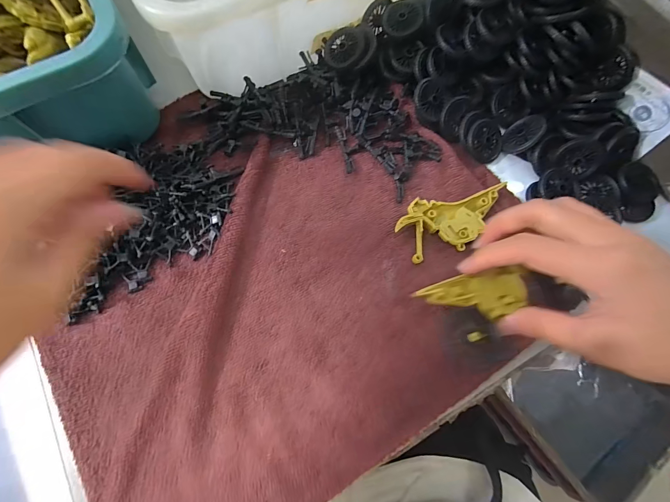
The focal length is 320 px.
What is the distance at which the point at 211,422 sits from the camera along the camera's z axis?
0.225 m

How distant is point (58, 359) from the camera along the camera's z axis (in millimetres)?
231

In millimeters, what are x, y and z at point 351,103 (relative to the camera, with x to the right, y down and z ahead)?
(15, -139, 299)

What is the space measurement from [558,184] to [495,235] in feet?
0.392

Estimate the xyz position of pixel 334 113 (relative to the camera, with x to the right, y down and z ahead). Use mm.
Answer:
(0, -132, 304)

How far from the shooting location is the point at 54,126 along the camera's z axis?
23.0 cm

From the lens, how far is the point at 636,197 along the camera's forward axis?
0.929 feet

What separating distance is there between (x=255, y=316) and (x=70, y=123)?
199 mm

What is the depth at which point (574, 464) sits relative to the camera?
73.3 cm

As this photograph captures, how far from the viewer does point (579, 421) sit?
0.715m

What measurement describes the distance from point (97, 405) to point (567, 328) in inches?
12.29

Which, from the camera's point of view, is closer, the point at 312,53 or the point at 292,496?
the point at 292,496

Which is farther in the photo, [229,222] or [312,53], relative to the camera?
[312,53]

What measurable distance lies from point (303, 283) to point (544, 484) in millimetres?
938

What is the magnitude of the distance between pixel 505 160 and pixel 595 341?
0.620 feet

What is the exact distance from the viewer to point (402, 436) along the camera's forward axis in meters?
0.225

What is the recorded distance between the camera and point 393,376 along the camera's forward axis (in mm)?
238

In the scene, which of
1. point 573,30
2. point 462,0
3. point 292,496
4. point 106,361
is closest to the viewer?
point 292,496

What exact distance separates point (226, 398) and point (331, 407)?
7.6 cm

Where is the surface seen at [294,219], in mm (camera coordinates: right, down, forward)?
(-35, -28, 274)

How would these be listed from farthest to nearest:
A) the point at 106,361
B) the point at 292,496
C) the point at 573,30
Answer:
the point at 573,30, the point at 106,361, the point at 292,496

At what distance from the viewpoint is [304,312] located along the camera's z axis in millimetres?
251

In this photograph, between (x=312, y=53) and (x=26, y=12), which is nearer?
(x=26, y=12)
